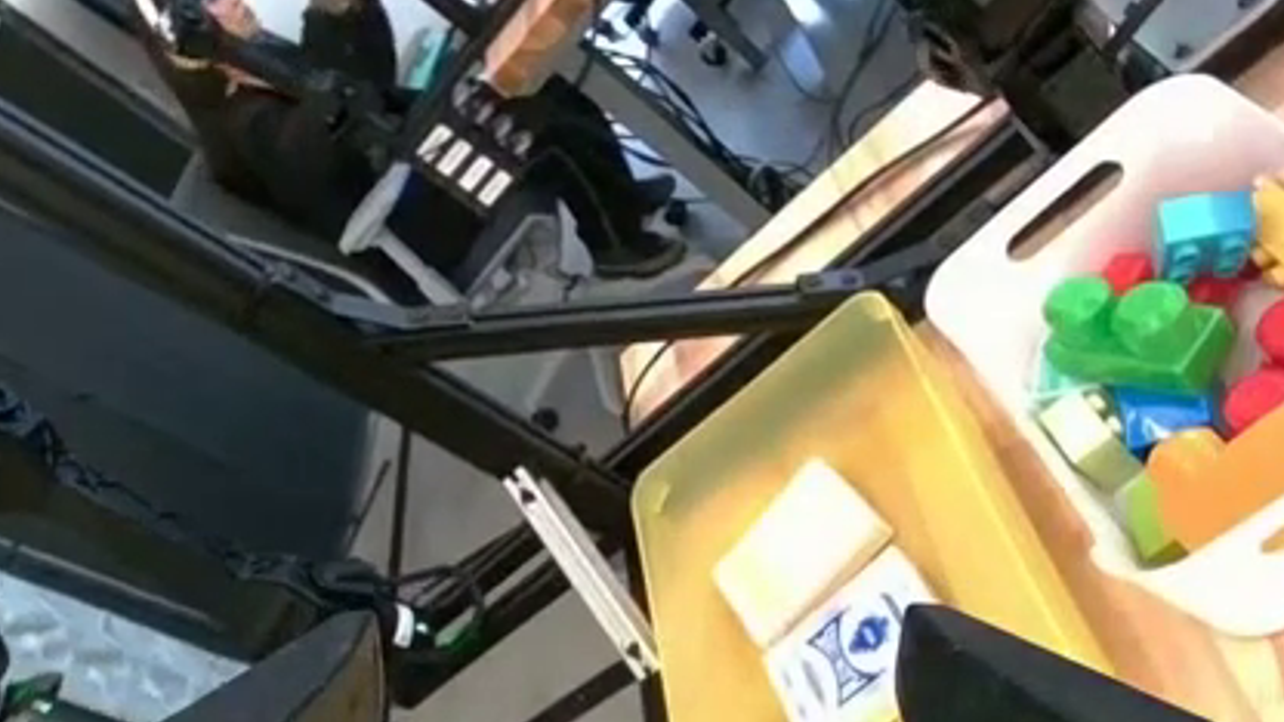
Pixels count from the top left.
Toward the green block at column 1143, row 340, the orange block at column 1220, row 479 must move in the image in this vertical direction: up.
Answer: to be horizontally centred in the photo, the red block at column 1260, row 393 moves left.
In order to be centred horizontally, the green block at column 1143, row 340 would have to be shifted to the left.
